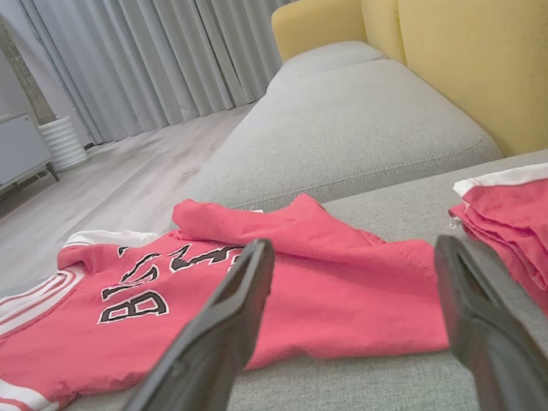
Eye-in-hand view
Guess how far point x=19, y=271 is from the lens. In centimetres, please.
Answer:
169.5 centimetres.
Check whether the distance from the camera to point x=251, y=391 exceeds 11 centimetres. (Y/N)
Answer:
Y.
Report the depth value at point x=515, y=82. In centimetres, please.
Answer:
55.5 centimetres.
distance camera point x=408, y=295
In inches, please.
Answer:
9.3 inches.
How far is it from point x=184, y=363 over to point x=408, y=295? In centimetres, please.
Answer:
19.3 centimetres.
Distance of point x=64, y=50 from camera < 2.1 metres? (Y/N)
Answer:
N.
